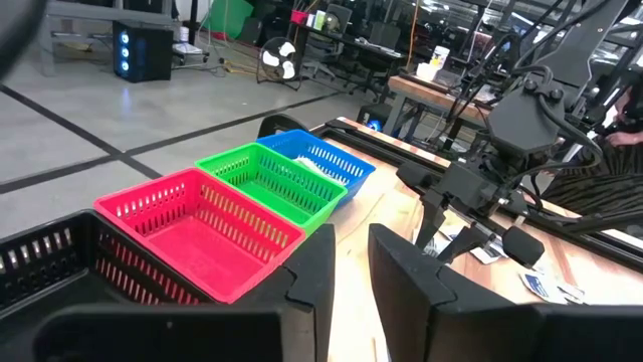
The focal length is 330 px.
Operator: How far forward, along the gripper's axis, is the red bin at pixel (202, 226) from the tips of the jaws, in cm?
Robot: 22.4 centimeters.
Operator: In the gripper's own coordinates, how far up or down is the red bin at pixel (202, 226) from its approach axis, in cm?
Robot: 11.1 centimeters down.
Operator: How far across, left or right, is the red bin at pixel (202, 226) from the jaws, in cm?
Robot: 14.5 centimeters left.
